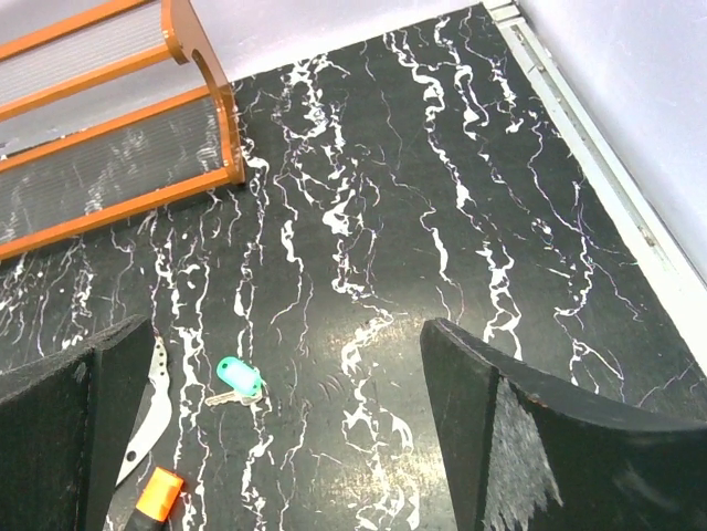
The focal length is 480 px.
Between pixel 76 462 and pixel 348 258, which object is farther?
pixel 348 258

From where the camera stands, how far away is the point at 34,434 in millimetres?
78

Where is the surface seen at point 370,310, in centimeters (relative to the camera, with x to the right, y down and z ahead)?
(1.4, 4.0, 42.9)

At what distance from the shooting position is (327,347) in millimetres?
417

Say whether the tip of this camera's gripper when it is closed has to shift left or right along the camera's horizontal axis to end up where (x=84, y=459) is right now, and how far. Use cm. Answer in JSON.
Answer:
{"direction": "left", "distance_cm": 3.6}

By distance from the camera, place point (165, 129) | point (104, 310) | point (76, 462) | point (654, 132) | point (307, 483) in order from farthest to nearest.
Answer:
point (165, 129) → point (104, 310) → point (654, 132) → point (307, 483) → point (76, 462)

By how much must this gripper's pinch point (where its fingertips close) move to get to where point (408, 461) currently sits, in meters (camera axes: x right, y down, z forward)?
(0.061, 0.126, 0.209)

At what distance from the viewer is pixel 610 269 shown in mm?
409

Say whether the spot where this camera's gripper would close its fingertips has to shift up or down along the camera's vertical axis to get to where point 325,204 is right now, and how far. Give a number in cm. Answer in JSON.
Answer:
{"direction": "up", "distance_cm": 8.3}

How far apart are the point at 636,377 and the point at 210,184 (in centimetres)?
43.4

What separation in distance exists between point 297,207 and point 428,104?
0.631 ft

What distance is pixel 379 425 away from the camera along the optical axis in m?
0.375

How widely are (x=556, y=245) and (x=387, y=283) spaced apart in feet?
0.488

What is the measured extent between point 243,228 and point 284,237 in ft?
0.167

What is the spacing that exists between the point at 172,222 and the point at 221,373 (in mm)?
206

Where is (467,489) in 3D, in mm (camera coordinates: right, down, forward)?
(26, 51, 111)

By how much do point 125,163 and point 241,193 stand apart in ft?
0.635

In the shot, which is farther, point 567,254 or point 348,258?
point 348,258

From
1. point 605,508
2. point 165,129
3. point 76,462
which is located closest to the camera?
point 605,508

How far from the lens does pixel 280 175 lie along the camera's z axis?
54.0cm

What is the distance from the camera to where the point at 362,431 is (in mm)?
374

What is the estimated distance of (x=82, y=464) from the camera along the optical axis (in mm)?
95

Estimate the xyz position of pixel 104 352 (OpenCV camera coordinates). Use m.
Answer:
(-0.058, 0.020, 0.106)

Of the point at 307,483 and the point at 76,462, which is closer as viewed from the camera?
the point at 76,462

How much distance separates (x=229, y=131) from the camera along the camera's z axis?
0.543m

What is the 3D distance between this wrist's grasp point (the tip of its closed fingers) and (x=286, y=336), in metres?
0.288

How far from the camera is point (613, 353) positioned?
373 mm
